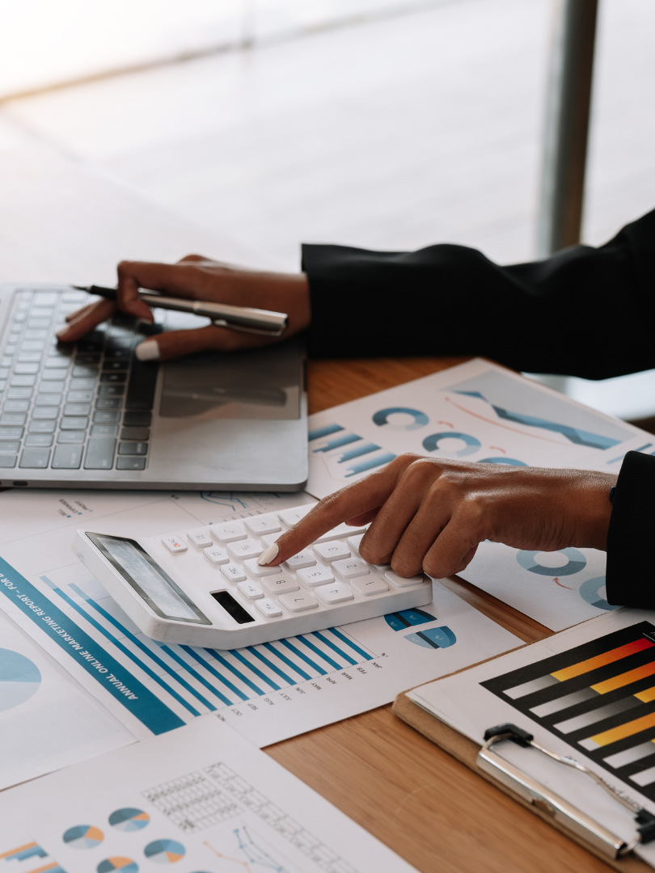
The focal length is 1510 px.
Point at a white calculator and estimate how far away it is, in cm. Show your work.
Location: (242, 588)
Edge pixels: (80, 559), (432, 588)
Size in pixels = sqrt((432 - 80)^2 + (588 - 559)^2) = 353 px
Real size: about 16.9 cm
Distance from the camera = focal length * real size / size in pixels = 1510 * 16.9 / 353 = 72.3 cm
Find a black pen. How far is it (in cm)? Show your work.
Location: (207, 311)
Edge pixels: (74, 284), (285, 326)
Size in pixels = sqrt((285 - 74)^2 + (326 - 284)^2) = 215 px
Real size: about 13.5 cm
Distance from the camera = focal length * real size / size in pixels = 1510 * 13.5 / 215 = 94.8 cm
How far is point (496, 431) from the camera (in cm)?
89.3
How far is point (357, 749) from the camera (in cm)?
65.2
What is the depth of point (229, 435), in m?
0.860
